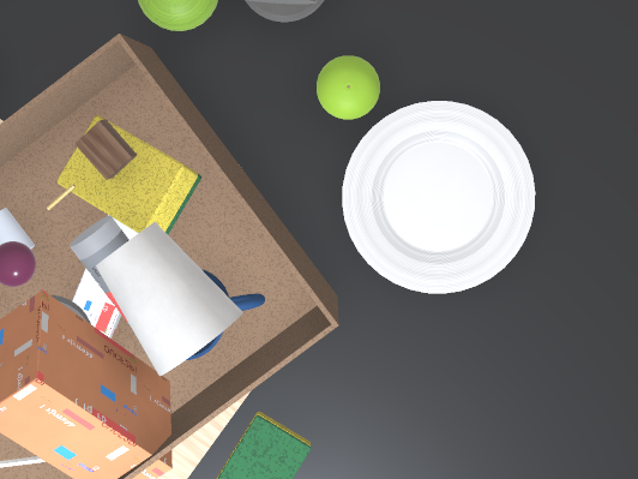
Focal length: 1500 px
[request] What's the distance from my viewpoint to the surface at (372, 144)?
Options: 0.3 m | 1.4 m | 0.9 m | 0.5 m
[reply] 1.4 m
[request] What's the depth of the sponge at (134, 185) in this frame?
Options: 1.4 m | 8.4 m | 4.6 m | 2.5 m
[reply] 1.4 m
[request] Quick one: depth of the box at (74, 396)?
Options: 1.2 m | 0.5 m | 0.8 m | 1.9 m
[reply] 1.2 m
